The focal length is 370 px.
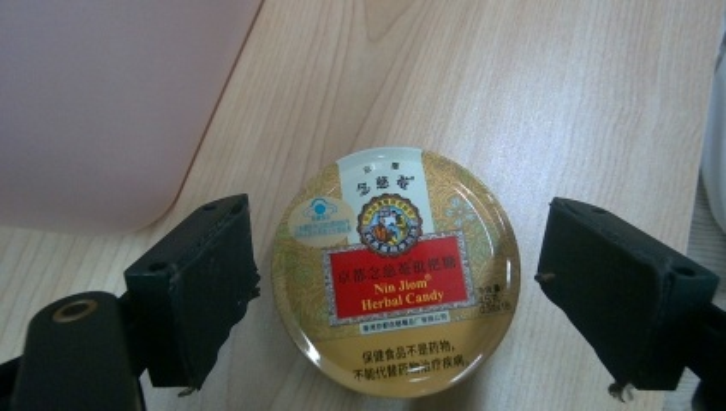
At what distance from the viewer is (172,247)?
72mm

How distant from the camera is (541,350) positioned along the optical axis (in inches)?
4.75

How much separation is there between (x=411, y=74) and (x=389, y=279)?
0.08 metres

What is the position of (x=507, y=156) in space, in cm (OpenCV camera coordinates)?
(5.2, -1.8, 13.2)

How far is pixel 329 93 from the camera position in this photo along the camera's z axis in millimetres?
138

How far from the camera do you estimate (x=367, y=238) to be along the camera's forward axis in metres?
0.11

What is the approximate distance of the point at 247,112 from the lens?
0.451 ft

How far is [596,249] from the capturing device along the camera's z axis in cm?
7.7

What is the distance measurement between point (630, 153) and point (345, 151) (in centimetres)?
10.2

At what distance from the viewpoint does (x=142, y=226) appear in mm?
123

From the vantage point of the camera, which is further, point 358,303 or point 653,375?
point 358,303

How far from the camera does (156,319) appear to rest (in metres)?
0.06

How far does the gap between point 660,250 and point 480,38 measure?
0.10 metres

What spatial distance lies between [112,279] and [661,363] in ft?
0.50

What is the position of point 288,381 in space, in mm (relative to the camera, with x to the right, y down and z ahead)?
(-24, 57, 120)

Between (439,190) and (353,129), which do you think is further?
(353,129)

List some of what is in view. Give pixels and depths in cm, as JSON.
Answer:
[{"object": "round gold tin", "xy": [396, 273], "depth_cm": 10.4}]

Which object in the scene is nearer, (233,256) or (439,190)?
(233,256)
